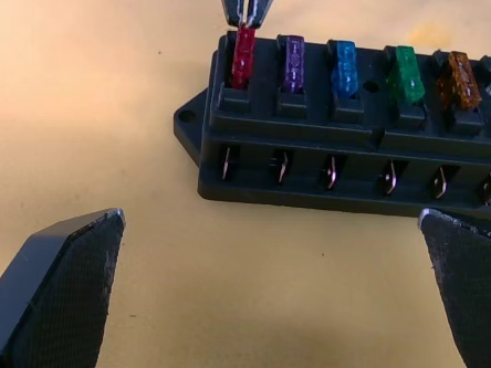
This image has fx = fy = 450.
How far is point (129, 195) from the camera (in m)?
0.143
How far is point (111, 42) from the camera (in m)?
0.183
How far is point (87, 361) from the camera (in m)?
0.080
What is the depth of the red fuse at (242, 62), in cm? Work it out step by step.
Real span ≈ 1.8 cm
Opposite edges: (239, 89), (247, 27)
Span in the image = √((247 − 239)² + (89 − 27)²) = 63 px
Distance from the camera = focal length × real span / span in the image = 450 × 1.8 / 63 = 12.9 cm
